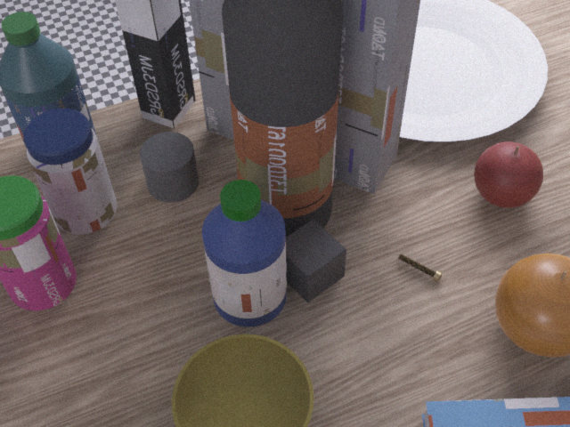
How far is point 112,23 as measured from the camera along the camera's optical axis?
198.1 centimetres

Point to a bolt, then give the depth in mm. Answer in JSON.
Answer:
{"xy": [421, 267], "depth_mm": 676}

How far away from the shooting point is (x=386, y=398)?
0.61m

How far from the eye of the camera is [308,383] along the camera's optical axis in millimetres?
585

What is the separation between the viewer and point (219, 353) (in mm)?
614

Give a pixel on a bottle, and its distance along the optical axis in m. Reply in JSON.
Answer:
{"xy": [246, 255], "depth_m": 0.570}

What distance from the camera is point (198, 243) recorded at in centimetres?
70.4

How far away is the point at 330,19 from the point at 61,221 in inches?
12.85

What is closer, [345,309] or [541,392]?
[541,392]

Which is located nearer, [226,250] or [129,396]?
[226,250]

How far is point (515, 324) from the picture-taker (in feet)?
1.95

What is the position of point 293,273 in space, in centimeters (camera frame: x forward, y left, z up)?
(65.1, -0.7, -5.2)

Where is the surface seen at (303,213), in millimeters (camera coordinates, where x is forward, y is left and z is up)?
(670, -16, 0)

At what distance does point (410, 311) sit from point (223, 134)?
274mm

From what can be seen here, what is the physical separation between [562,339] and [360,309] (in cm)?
16.8

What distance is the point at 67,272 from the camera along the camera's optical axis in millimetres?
650

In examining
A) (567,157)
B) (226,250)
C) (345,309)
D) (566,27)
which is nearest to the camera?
(226,250)

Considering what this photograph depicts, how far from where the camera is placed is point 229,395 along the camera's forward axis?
60.7cm

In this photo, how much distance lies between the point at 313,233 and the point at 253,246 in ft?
0.33
